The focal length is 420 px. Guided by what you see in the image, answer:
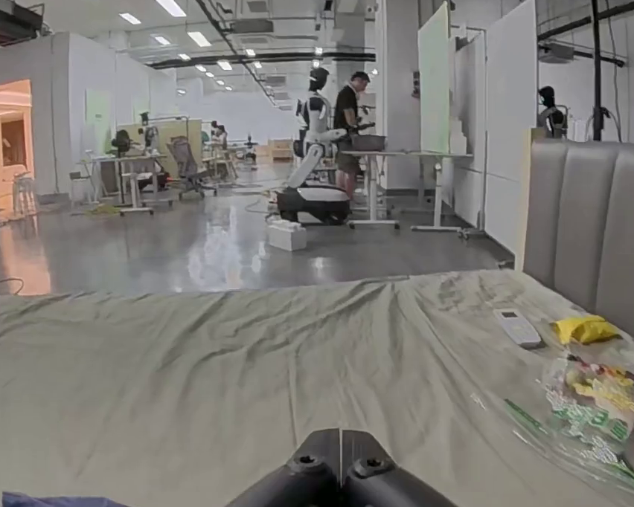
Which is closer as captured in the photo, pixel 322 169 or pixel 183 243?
pixel 183 243

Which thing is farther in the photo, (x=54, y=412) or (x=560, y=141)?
(x=560, y=141)

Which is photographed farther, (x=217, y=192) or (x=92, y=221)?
(x=217, y=192)

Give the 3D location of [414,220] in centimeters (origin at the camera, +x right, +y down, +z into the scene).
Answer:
(101.3, -34.5, 429.4)

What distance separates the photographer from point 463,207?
392.3 cm

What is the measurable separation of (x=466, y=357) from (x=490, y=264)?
2363 mm

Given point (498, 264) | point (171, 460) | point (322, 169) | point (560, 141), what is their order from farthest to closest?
point (322, 169) → point (498, 264) → point (560, 141) → point (171, 460)

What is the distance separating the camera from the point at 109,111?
23.136 ft

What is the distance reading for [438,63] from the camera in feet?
12.272

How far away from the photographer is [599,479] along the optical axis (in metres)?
0.351

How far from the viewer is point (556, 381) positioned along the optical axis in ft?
1.594

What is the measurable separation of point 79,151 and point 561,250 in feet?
23.999

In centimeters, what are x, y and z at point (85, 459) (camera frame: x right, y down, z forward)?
(-28.1, 24.6, 42.2)

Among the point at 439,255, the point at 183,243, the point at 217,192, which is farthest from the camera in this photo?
the point at 217,192

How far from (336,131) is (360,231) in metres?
0.980

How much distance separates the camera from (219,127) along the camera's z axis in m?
6.711

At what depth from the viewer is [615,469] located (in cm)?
34.9

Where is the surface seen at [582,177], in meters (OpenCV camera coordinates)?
(0.549, -0.160, 0.755)

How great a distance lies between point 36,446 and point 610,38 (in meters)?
9.756

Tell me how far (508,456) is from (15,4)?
8.047 meters

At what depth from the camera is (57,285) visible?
2.699 m

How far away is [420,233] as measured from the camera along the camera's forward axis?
380.9 centimetres

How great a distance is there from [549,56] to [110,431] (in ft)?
32.251
